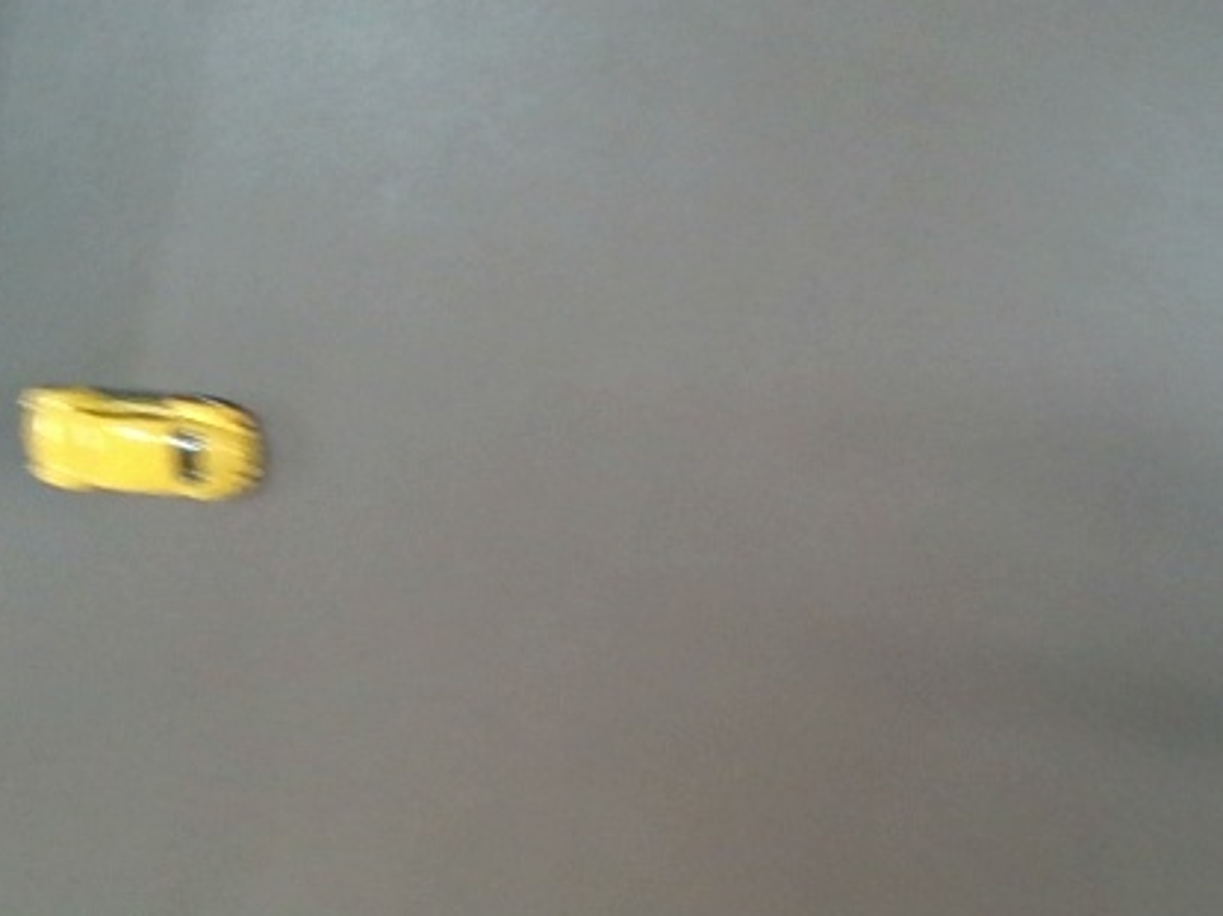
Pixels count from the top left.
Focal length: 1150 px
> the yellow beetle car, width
About 4.8 cm
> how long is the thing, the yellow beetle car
About 12.3 cm
